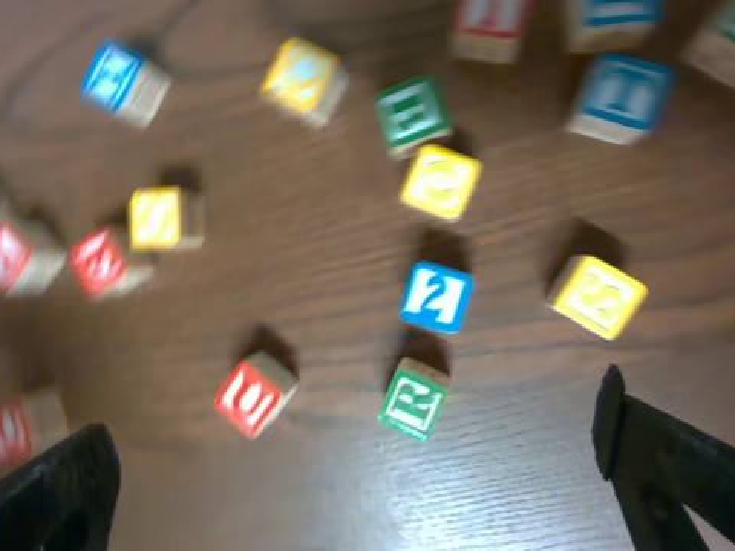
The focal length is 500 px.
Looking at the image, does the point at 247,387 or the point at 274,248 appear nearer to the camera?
the point at 247,387

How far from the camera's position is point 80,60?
0.314 m

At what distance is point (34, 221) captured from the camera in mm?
321

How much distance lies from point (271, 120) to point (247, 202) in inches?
2.02

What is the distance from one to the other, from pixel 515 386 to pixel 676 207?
12.3cm

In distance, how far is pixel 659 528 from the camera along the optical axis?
8.3 centimetres

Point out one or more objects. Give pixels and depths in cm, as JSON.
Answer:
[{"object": "red block", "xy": [254, 394], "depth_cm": 26.7}]

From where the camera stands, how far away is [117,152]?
1.020 feet

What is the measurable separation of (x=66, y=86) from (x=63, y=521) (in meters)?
0.329

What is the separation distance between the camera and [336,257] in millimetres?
289

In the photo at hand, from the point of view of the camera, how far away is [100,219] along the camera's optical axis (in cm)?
31.4

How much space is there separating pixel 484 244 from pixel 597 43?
0.368ft

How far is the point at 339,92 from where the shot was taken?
0.281m

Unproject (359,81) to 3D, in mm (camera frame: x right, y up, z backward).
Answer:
(-5, 111, -284)

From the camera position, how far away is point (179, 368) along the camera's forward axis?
307mm

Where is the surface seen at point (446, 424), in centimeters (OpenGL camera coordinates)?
(4.4, -8.3, -28.1)

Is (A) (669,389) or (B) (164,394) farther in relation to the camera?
(B) (164,394)
